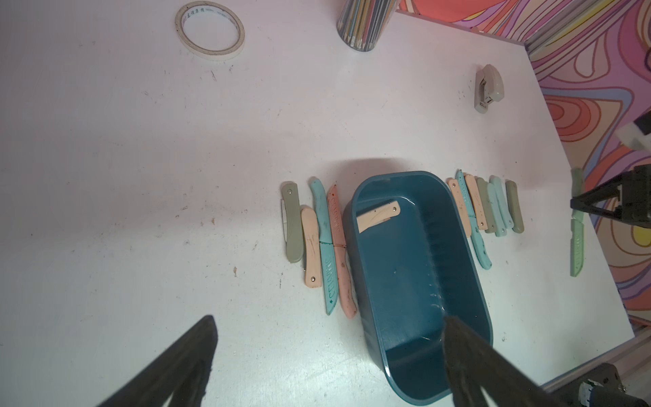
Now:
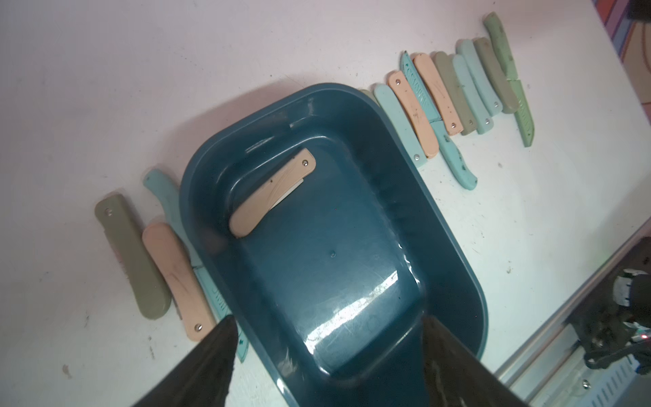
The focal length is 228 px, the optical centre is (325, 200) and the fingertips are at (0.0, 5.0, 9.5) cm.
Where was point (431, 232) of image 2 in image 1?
[465, 281]
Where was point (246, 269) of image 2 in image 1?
[358, 255]
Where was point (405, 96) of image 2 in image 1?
[456, 195]
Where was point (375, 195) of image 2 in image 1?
[429, 245]
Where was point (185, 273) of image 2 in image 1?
[316, 243]
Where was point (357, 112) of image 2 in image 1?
[436, 193]
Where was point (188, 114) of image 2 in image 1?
[338, 157]
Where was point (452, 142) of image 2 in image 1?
[479, 234]
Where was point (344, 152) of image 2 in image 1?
[416, 212]
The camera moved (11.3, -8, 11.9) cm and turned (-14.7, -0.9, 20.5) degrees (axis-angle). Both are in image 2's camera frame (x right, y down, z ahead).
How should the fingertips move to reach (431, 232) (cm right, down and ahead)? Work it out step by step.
Same point in image 1: (465, 281)
Lens distortion: small, but non-square pixels can throw off triangulation
Estimated depth ≈ 19.8 cm
Right of the camera ≈ 9.2 cm
Down from the camera ≈ 2.6 cm
From the fingertips = (right, down, depth) - fingertips = (9.2, 2.6, 19.8) - (0.0, 5.0, 9.5) = (9.2, -2.4, 10.3) cm
Is that point where the fingertips would close? no
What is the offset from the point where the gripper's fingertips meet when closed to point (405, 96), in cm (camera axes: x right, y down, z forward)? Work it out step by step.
Same point in image 1: (456, 195)
Lens distortion: small
Without the rotation = (456, 195) rotated by (14.7, 0.9, -20.5) degrees = (448, 85)
Parallax in x = 448 - 405 = 43 px
Pixels from centre = 448 - 325 = 123 px
Depth = (focal length · move right - pixels from centre · move ahead) / parallax = (228 · 11.3 - 123 · 11.9) / 43 = (2576.4 - 1463.7) / 43 = 1112.7 / 43 = 25.9 cm
Right of the camera ≈ 9.1 cm
Down from the camera ≈ -11.0 cm
From the fingertips = (right, down, depth) - fingertips = (9.1, -11.0, 25.9) - (0.0, 5.0, 9.5) = (9.1, -16.0, 16.4) cm
Is that point where the fingertips would close? no
